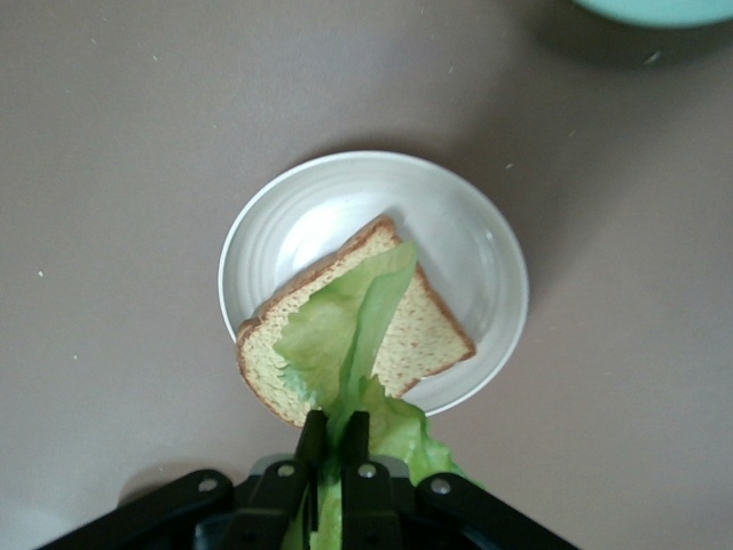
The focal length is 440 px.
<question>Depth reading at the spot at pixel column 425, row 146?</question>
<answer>26.5 cm</answer>
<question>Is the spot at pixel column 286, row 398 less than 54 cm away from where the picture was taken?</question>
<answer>yes</answer>
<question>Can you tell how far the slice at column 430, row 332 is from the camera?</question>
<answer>29.5 cm</answer>
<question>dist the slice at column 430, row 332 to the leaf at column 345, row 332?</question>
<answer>13.5 cm</answer>
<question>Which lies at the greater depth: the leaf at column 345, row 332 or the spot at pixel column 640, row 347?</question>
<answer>the spot at pixel column 640, row 347</answer>
